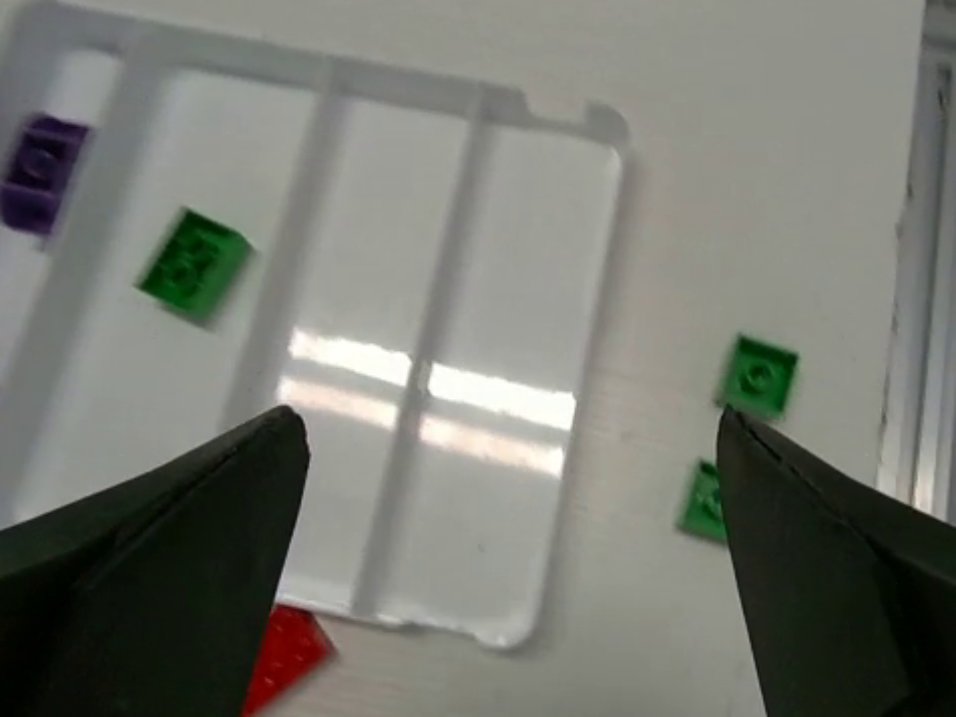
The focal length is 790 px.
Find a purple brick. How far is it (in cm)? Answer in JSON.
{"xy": [31, 191], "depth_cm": 37.5}
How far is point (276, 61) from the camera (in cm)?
41.5
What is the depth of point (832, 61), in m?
0.441
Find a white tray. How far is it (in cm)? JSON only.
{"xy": [428, 225], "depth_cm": 41.6}
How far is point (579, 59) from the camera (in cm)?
44.1
